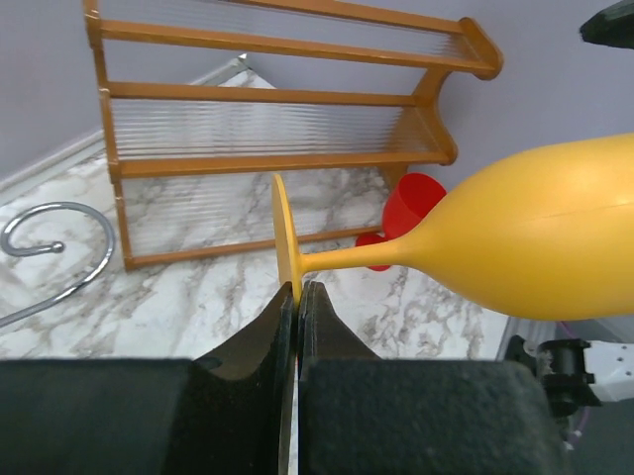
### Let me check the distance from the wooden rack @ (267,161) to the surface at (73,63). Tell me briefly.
Best guess: 30 cm.

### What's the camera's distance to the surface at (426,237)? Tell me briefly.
16 cm, roughly.

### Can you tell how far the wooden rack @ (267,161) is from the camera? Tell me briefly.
Depth: 48 cm.

